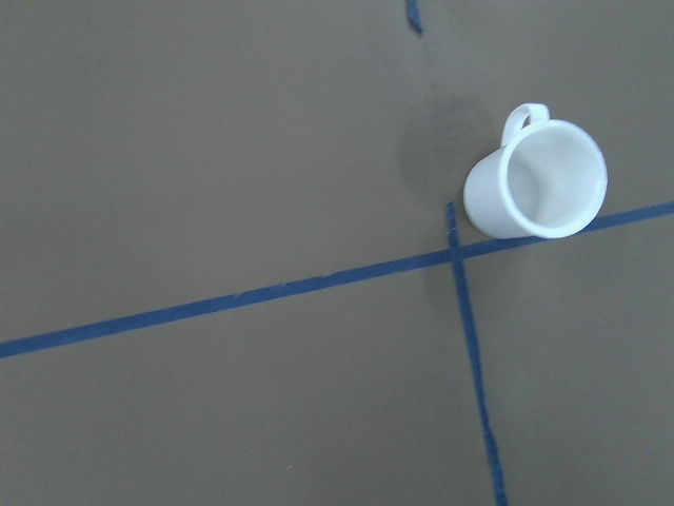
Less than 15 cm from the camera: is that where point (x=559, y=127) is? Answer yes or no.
no

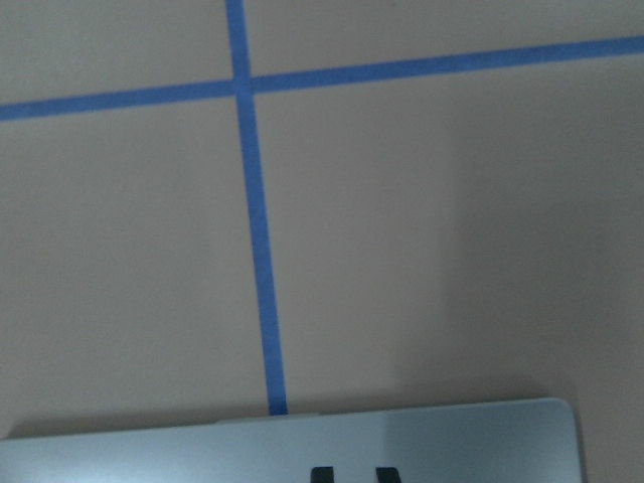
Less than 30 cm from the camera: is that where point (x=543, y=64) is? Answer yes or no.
yes

